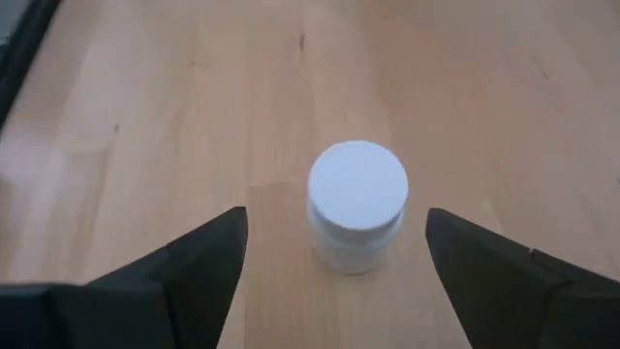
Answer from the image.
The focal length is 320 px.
To land the fingertips on the round cap at (358, 184), translate the gripper 7mm right, 13mm up and 8mm forward.
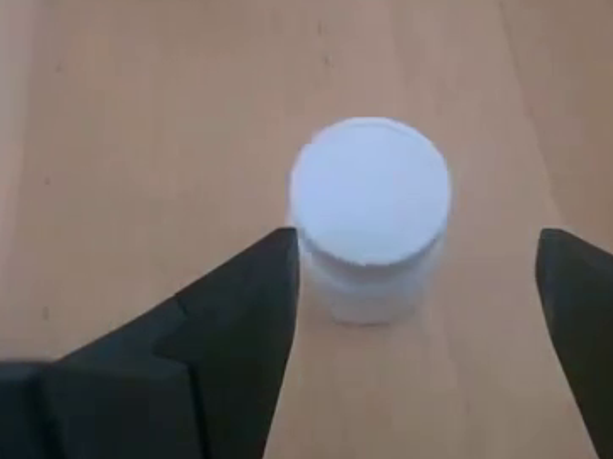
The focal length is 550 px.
To land the fingertips on the round cap at (371, 188), translate the gripper 9mm left, 12mm up and 16mm forward.
